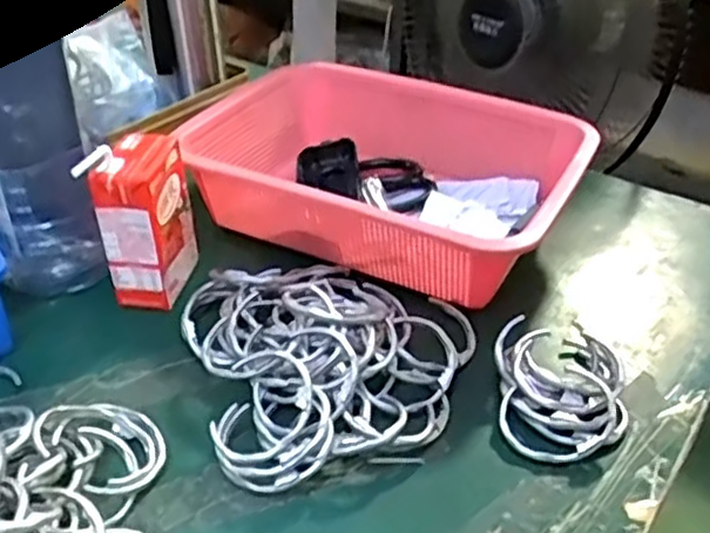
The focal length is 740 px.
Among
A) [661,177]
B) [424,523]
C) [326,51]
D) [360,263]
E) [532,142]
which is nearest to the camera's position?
[424,523]

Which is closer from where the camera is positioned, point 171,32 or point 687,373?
point 687,373

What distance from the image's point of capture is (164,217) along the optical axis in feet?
1.71

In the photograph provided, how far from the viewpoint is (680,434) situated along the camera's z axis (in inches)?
17.44

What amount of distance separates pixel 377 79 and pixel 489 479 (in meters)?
0.39

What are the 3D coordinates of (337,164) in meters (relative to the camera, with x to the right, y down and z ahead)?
(-0.015, -0.086, 0.632)

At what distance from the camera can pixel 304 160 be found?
0.64 m

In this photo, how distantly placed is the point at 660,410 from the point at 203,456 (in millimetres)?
277

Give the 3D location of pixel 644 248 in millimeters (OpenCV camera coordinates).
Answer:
(227, -14, 581)

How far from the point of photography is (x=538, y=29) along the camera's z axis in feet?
2.49

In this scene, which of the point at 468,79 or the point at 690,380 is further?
the point at 468,79

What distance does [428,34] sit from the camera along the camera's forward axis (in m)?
0.97

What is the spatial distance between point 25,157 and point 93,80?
193 mm

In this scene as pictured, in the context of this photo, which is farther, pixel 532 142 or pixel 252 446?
pixel 532 142

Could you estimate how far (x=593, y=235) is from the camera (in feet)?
2.06

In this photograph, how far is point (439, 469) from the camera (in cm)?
42.4

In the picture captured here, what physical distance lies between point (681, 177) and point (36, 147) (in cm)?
195.1

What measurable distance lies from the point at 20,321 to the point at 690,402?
45.4 cm

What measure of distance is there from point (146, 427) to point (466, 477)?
18.8cm

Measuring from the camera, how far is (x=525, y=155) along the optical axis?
2.111 feet

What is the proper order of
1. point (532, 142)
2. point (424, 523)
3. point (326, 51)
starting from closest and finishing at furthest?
1. point (424, 523)
2. point (532, 142)
3. point (326, 51)

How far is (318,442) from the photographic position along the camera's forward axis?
412 millimetres

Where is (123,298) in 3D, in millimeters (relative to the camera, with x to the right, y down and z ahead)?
(-165, 23, 530)
